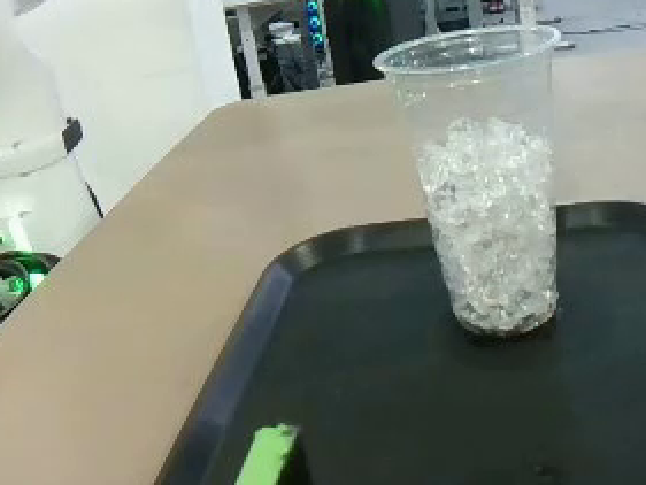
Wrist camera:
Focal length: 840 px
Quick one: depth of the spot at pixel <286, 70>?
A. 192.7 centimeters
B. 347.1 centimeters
B.
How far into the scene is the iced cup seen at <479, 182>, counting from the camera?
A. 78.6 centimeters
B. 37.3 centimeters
B.
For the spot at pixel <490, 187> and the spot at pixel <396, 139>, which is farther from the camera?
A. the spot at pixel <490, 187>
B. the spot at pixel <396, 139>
B.
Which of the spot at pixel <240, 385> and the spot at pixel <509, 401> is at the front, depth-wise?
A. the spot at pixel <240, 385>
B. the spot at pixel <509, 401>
B.
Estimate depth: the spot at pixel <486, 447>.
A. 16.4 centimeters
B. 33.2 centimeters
B.
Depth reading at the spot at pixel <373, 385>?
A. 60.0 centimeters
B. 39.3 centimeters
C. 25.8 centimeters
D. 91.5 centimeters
B.
